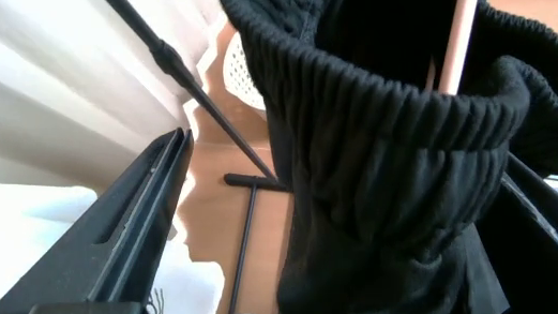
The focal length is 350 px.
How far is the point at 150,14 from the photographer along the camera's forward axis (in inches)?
35.45

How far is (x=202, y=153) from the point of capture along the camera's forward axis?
1257mm

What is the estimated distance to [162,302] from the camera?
0.599 m

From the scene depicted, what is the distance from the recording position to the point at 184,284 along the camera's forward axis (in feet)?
2.255
